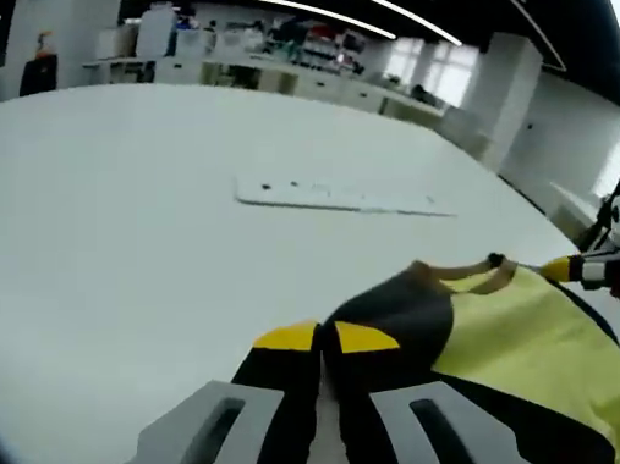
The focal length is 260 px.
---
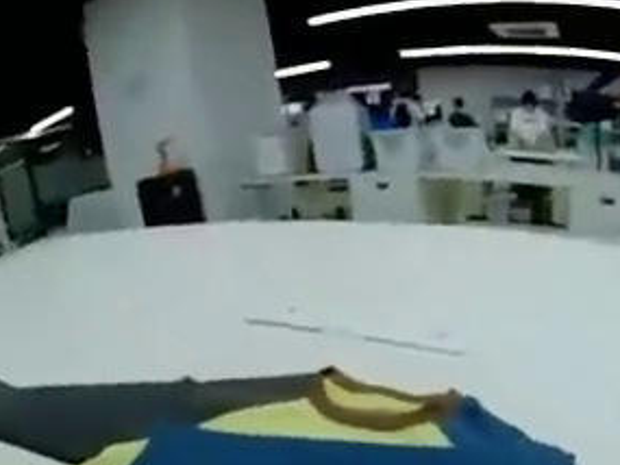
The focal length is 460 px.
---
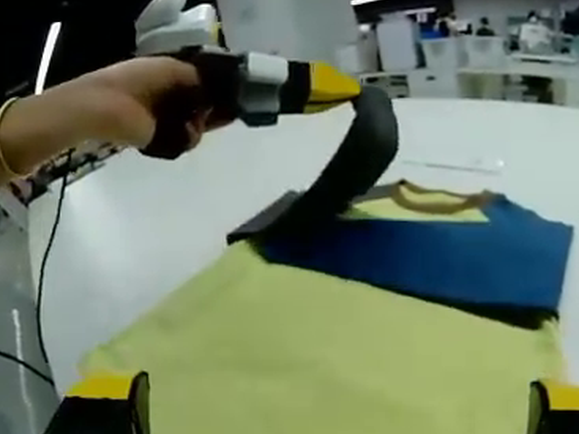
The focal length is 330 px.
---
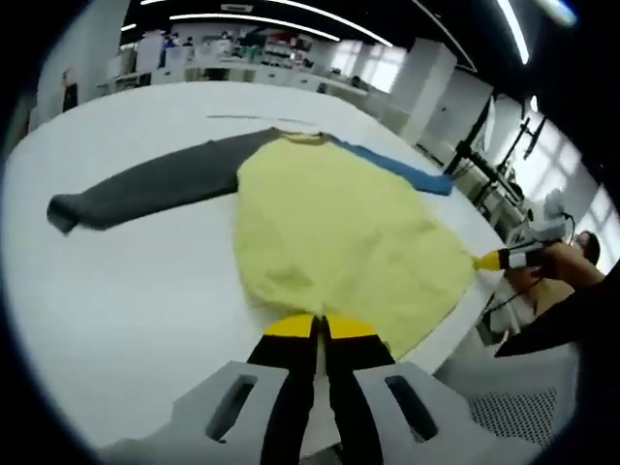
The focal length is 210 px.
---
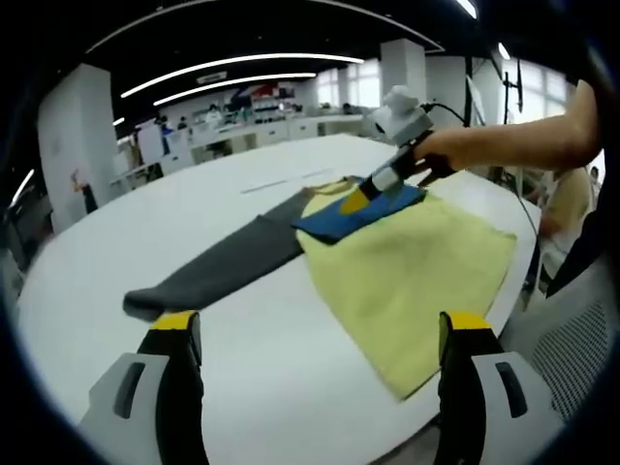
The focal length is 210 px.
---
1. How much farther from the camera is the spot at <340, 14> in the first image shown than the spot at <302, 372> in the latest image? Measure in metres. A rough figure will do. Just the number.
4.1
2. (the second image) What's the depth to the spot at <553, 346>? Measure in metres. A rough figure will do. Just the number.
0.4
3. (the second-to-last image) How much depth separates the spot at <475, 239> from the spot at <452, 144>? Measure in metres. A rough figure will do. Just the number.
3.3
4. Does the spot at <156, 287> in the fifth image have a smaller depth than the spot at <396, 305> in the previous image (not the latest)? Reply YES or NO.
NO.
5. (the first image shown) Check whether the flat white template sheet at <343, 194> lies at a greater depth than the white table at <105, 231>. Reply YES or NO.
YES.
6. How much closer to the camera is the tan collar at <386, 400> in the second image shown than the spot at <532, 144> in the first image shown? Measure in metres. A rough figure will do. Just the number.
2.7
